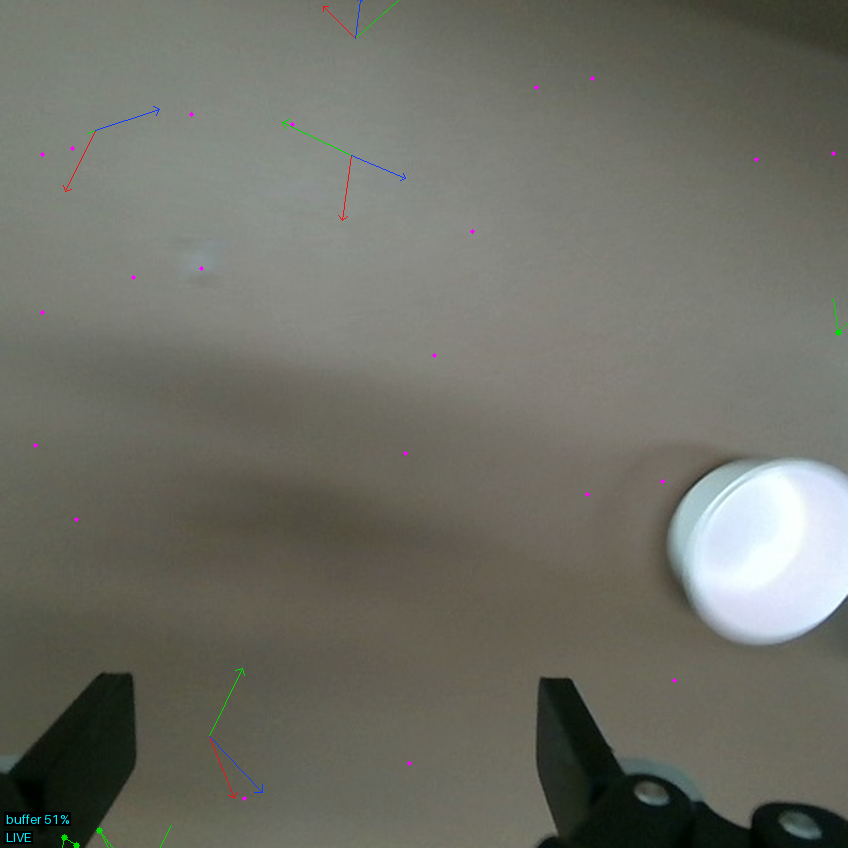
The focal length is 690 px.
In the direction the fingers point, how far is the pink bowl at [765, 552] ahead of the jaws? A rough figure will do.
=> approx. 0.30 m
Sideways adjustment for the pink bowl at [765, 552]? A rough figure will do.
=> right 0.28 m
